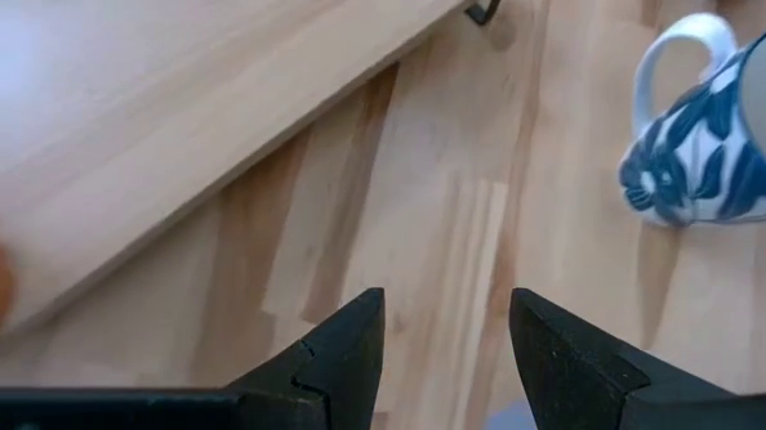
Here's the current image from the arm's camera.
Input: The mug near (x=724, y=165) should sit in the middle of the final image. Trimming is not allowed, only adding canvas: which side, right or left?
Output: right
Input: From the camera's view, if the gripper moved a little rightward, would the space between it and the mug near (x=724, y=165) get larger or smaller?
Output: smaller
